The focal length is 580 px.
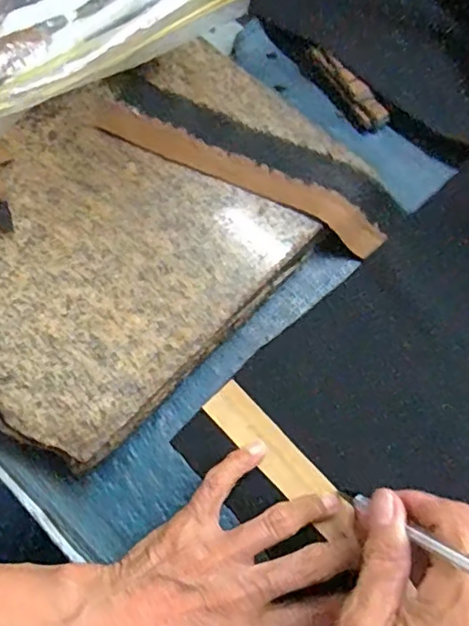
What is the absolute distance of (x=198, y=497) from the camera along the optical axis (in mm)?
303

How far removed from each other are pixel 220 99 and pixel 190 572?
0.945 ft

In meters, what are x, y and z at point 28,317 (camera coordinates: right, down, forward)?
(-0.120, 0.002, 0.326)

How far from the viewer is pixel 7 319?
1.065 feet

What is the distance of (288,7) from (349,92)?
7.7 centimetres

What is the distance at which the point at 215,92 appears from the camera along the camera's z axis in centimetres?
38.5

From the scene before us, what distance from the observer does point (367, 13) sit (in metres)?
0.413

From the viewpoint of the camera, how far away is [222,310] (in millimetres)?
336

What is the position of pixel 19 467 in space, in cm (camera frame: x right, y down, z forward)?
(-12.5, 9.0, 32.1)

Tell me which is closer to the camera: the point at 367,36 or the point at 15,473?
the point at 15,473

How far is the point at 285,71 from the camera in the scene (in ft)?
1.390

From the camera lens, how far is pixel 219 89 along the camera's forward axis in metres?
0.387

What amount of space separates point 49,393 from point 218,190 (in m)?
0.160

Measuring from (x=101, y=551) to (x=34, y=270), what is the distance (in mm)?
168

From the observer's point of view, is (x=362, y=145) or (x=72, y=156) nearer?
(x=72, y=156)

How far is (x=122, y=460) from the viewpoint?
32.8 cm

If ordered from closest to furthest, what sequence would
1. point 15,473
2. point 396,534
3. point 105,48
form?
point 396,534 < point 105,48 < point 15,473

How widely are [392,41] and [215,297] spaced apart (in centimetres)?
22.1

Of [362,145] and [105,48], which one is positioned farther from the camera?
[362,145]

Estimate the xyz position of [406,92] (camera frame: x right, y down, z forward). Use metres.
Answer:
(0.114, -0.147, 0.409)

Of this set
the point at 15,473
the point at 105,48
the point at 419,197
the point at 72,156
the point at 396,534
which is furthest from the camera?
the point at 419,197

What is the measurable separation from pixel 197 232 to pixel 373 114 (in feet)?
0.514

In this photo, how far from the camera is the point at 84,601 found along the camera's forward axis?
26.8cm
